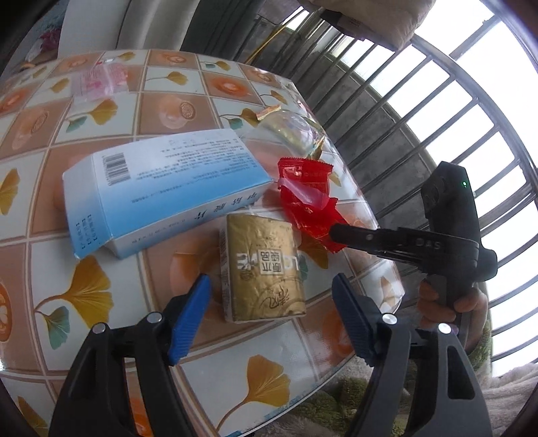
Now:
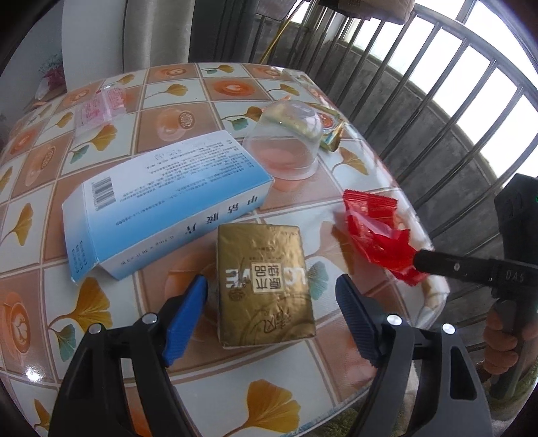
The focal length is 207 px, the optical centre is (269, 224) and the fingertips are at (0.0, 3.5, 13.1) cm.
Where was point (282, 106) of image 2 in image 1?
[281, 117]
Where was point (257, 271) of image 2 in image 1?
[263, 256]
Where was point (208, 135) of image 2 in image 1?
[218, 131]
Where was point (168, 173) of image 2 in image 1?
[183, 160]
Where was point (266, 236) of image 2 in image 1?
[268, 227]
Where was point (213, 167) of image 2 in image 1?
[223, 162]
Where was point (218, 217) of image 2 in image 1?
[223, 207]
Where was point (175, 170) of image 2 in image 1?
[190, 159]
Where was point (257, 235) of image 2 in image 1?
[262, 226]
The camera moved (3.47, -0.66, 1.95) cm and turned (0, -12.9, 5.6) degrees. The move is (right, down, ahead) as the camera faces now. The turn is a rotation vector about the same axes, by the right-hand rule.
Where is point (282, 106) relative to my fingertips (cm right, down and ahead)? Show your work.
Match in image 1: (281, 117)
Lens distortion: large, but it has little effect on this depth
Corrected for the turn = (281, 117) rotated by (0, 12.9, -5.6) degrees = (318, 110)
Shift in x = 318 - 282 = 36 px
Pixels from centre = 318 - 269 = 49 px
Depth = (focal length * move right - pixels from centre * move ahead) / shift = (207 * 3.47 - 49 * 1.95) / 36 = (718.29 - 95.55) / 36 = 622.74 / 36 = 17.3 cm
Right of the camera ≈ 1.3 cm
Down from the camera ≈ -11.2 cm
Offset = (right, down, depth) - fingertips = (1.3, -11.2, 17.3) - (0.0, 3.5, 13.1) = (1.3, -14.7, 4.2) cm
Between the fingers? no
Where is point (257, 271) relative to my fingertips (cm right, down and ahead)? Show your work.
Match in image 1: (263, 256)
Lens distortion: small
Corrected for the turn = (263, 256) rotated by (0, 12.9, -5.6) degrees = (313, 255)
Shift in x = 313 - 257 = 56 px
Pixels from centre = 313 - 269 = 44 px
Depth = (focal length * move right - pixels from centre * move ahead) / shift = (207 * 3.47 - 44 * 1.95) / 56 = (718.29 - 85.8) / 56 = 632.49 / 56 = 11.3 cm
Right of the camera = (x - centre x) * depth / focal length = (257 - 269) * 11.3 / 207 = -0.7 cm
Down from the camera = (y - centre y) * depth / focal length = (271 - 224) * 11.3 / 207 = 2.6 cm
Offset = (right, down, depth) - fingertips = (-0.7, 2.6, 11.3) - (0.0, 3.5, 13.1) = (-0.7, -0.9, -1.8) cm
Between the fingers? maybe
